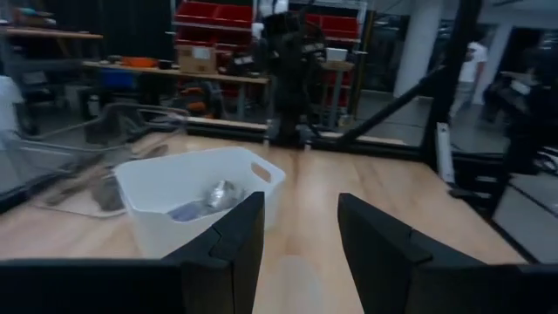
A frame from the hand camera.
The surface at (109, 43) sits 372.0 centimetres from the camera.
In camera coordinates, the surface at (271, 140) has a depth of 74.1 centimetres.
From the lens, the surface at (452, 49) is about 62.5 centimetres away.
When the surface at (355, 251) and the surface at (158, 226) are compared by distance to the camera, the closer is the surface at (355, 251).
